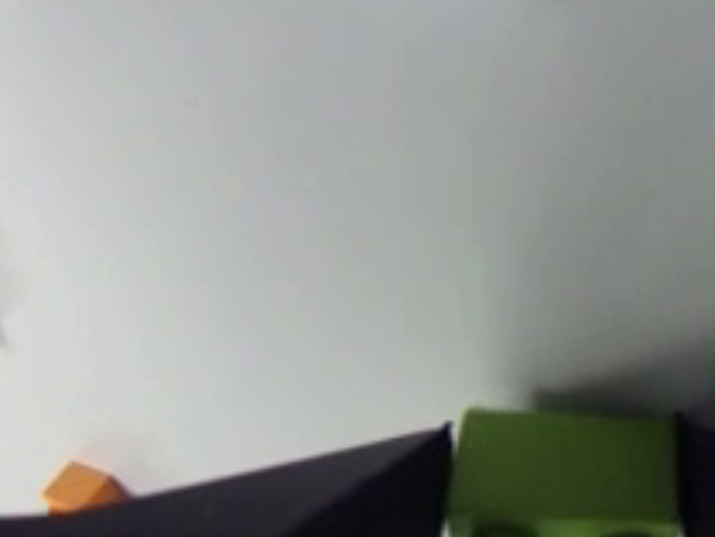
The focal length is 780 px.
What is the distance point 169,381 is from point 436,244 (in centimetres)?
9.8

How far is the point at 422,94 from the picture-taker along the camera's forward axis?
0.319 feet

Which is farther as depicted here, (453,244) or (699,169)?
(453,244)

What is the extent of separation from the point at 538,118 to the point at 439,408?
6.0cm

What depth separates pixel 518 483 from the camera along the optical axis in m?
0.094

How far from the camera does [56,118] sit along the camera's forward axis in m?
0.149

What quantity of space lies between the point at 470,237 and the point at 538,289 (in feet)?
0.039

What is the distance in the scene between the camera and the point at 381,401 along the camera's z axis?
0.140 meters

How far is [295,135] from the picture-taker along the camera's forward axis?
114mm

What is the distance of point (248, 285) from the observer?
142mm

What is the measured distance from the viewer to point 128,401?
8.16 inches

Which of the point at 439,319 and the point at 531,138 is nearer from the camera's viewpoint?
the point at 531,138

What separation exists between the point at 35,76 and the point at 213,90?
0.053 meters

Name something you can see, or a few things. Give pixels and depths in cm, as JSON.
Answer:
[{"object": "small lime-green plastic brick", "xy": [566, 531], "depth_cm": 9.0}]

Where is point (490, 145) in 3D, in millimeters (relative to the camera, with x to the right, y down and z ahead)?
(17, -15, 96)

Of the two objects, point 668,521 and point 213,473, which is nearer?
point 668,521

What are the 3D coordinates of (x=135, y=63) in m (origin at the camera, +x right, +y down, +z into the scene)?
(-0.039, -0.034, 0.126)

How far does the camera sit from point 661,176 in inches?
3.33
